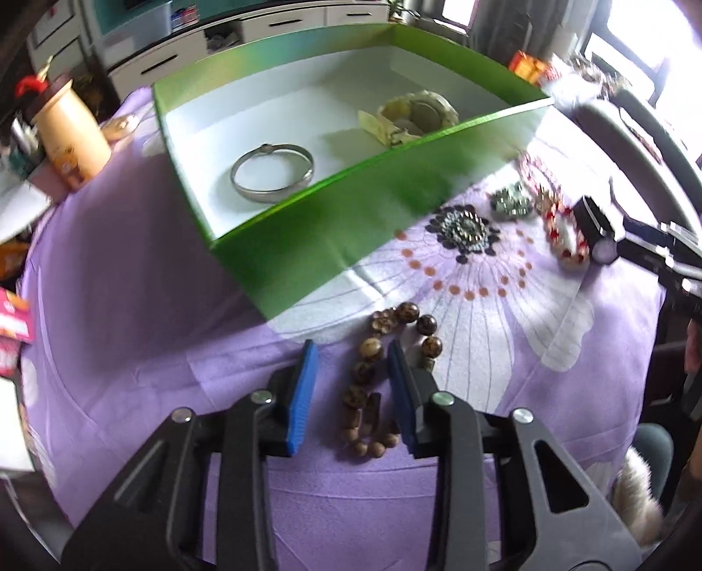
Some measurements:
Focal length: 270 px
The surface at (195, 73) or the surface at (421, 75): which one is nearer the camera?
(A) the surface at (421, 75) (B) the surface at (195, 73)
(B) the surface at (195, 73)
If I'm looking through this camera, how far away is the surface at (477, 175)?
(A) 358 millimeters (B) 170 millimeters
(B) 170 millimeters
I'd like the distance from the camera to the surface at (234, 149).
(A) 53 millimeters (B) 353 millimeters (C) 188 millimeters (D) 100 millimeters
(C) 188 millimeters
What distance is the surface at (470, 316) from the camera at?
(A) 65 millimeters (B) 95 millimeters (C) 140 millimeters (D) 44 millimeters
(C) 140 millimeters
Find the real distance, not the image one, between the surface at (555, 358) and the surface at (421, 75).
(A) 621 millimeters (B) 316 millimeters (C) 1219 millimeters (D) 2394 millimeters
(B) 316 millimeters
